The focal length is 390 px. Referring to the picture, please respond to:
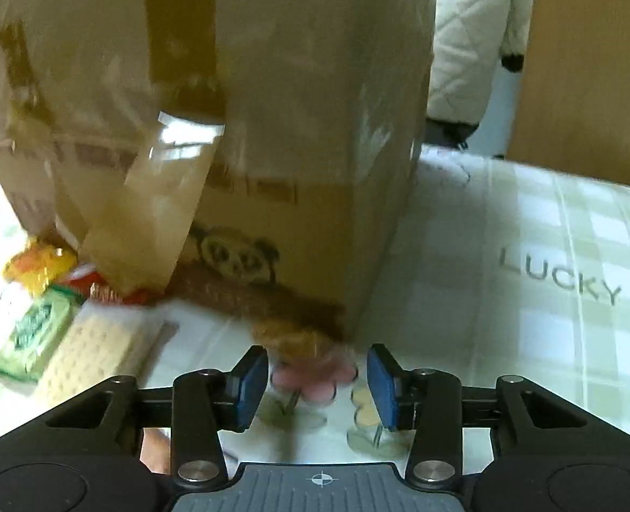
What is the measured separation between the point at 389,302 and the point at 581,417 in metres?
0.161

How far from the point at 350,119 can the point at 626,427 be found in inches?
7.90

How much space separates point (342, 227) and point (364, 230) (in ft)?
0.069

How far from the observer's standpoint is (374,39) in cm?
10.9

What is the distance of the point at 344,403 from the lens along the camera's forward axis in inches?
7.11

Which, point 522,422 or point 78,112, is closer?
point 522,422

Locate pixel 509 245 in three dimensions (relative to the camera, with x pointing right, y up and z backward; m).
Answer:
(0.133, 0.008, -0.253)

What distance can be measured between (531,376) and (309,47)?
0.182 m

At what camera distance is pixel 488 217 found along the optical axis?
0.906ft

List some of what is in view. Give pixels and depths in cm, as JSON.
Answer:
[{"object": "pale cracker pack", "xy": [95, 352], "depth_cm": 18.7}, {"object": "yellow wrapper", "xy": [38, 264], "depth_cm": 25.0}, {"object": "green packet", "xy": [33, 336], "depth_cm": 19.4}]

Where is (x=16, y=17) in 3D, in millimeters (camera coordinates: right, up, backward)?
(-144, 115, -128)

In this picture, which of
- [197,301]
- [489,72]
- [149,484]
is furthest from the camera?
[489,72]

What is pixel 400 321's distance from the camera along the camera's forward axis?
0.700 ft

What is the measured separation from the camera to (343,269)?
163mm

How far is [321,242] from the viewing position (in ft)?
0.513

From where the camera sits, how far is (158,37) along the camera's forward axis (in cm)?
11.7

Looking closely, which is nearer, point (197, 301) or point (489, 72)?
point (197, 301)

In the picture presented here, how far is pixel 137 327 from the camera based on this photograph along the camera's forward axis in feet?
0.663
